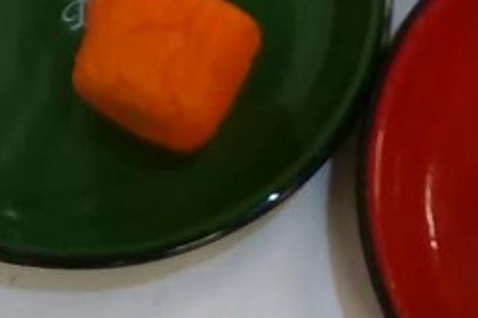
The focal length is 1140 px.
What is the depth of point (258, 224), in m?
0.429
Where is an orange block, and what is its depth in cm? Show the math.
Pixel: (167, 50)
Opposite edges: (87, 21), (236, 95)
Span in the image = sqrt((236 - 87)^2 + (95 - 21)^2) = 166 px
Real span ≈ 5.8 cm
Depth = focal length * real span / span in the image = 1140 * 5.8 / 166 = 39.8 cm
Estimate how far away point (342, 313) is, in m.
0.418
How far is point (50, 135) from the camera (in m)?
0.435
